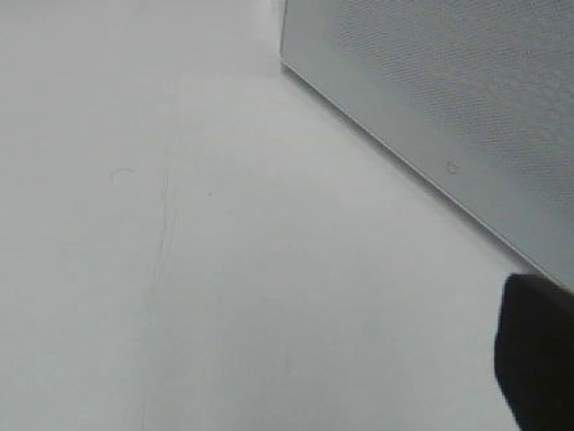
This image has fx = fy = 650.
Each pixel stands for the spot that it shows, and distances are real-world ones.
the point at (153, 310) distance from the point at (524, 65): 0.25 meters
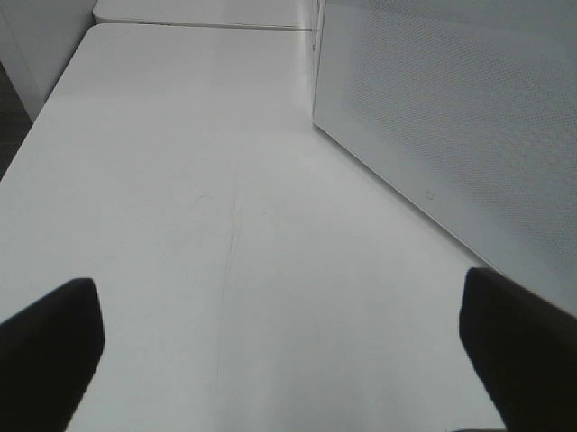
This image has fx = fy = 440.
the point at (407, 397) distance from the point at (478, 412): 0.05 meters
